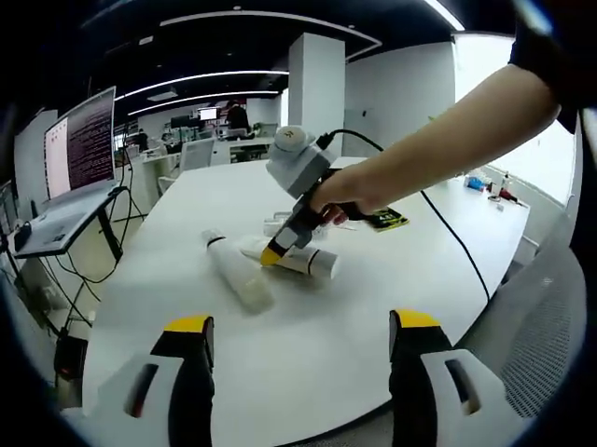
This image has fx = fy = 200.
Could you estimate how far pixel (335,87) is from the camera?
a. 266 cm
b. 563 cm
a.
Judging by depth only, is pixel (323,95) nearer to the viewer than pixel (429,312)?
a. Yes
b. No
b.
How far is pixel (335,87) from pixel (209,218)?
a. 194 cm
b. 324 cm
b.
